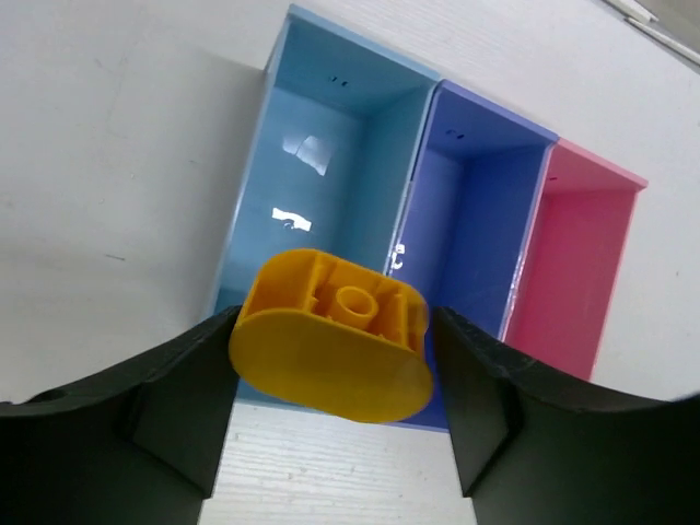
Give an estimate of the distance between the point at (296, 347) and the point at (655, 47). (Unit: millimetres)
roughly 401 millimetres
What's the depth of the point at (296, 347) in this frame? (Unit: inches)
roughly 4.9 inches
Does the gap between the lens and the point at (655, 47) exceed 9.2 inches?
yes
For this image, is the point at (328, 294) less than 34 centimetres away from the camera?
yes
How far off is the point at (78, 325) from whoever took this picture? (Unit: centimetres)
roughly 22.1 centimetres
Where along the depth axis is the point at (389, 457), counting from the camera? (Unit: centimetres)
roughly 29.1 centimetres
